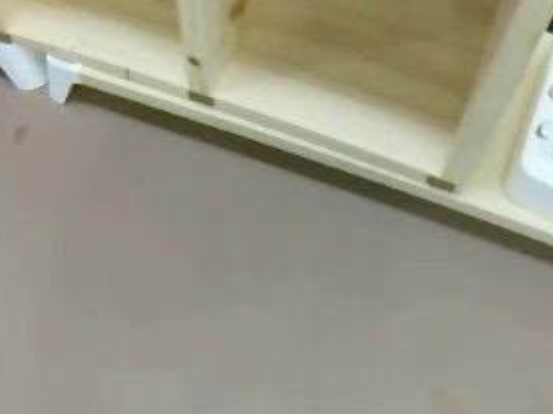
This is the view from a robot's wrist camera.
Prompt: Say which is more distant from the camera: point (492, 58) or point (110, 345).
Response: Point (110, 345).

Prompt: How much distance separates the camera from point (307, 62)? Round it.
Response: 55 centimetres.

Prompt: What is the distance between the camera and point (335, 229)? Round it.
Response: 56 centimetres.

